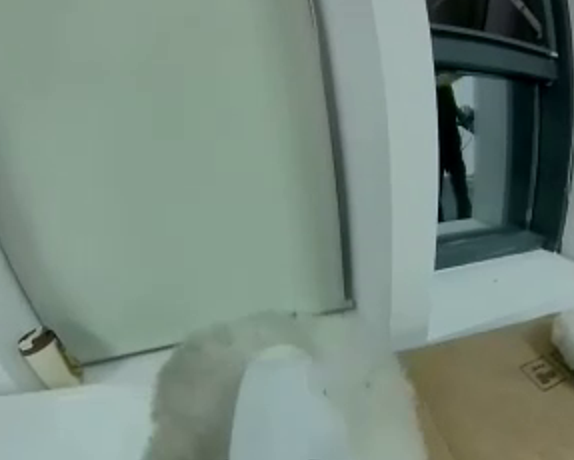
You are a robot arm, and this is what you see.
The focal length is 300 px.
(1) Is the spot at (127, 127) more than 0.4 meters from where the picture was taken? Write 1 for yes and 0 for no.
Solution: 1
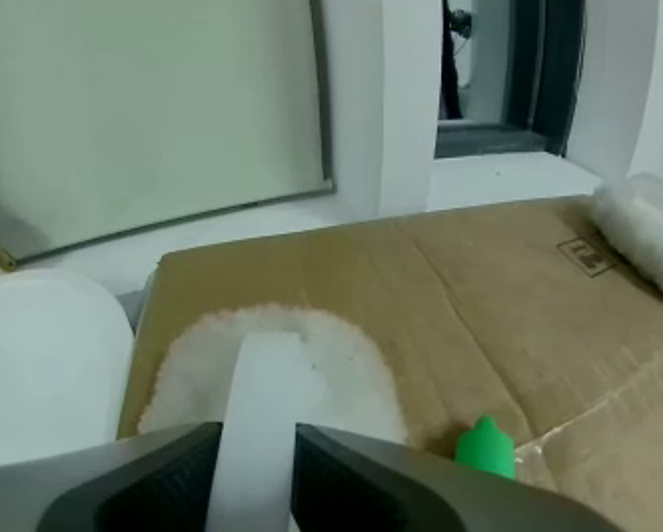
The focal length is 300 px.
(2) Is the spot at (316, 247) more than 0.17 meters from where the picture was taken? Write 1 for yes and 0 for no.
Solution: 1
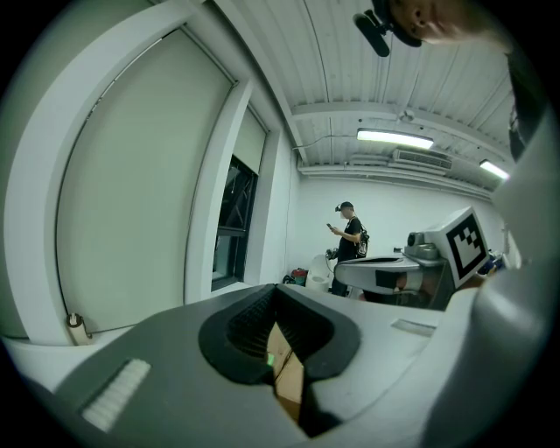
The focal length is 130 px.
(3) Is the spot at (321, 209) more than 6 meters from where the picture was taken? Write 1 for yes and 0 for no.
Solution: 0
